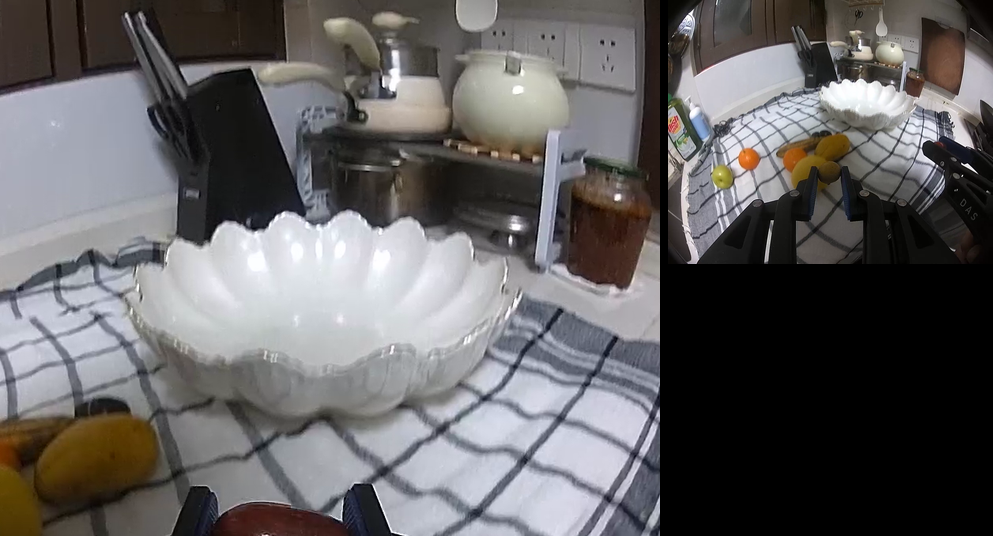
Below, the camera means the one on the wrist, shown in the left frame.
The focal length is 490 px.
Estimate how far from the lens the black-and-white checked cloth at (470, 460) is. 260 mm.
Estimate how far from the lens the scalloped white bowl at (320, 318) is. 428 mm.
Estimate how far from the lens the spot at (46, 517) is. 207 mm.
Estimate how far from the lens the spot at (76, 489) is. 212 mm.
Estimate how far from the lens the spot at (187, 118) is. 564 mm.
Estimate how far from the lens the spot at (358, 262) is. 474 mm.
